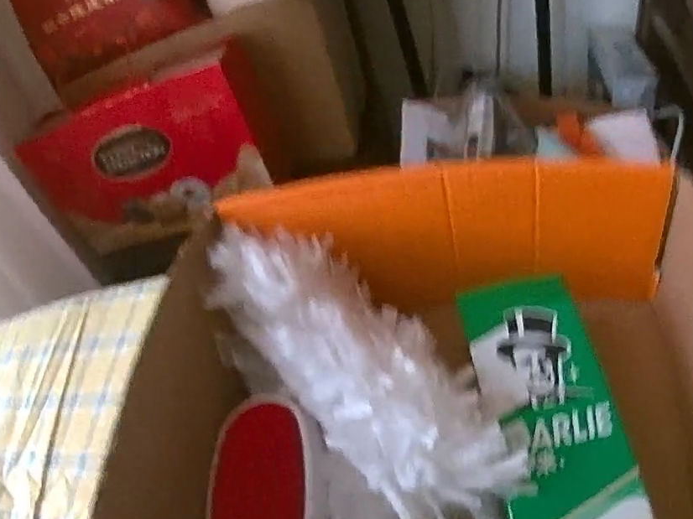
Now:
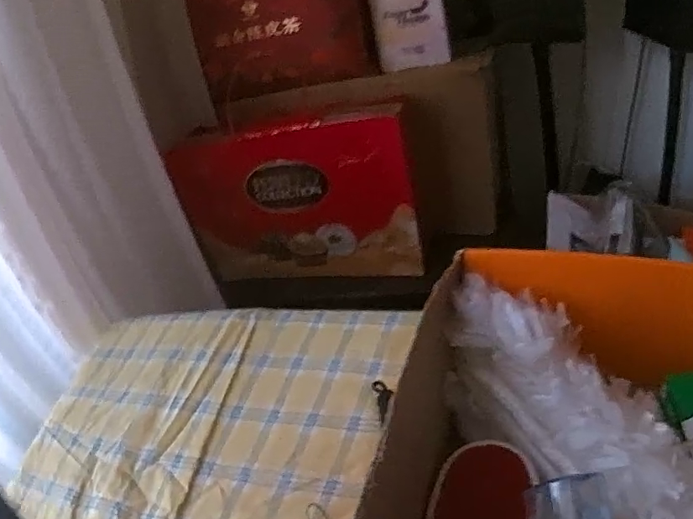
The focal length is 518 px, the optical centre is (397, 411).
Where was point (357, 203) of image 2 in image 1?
[202, 153]
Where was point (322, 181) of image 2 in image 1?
[163, 140]
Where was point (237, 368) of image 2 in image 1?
[74, 356]
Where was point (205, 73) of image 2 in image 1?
[39, 62]
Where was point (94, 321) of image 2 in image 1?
out of view
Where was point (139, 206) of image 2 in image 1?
out of view
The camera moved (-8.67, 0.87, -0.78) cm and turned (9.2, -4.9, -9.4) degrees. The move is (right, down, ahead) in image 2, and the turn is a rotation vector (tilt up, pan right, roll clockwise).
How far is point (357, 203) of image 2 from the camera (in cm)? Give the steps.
Match in image 1: (202, 153)
Lens distortion: too large to triangulate
Depth by eye ≈ 58.3 cm
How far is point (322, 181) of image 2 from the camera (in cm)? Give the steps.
Match in image 1: (163, 140)
Lens distortion: too large to triangulate
Depth by eye ≈ 56.4 cm
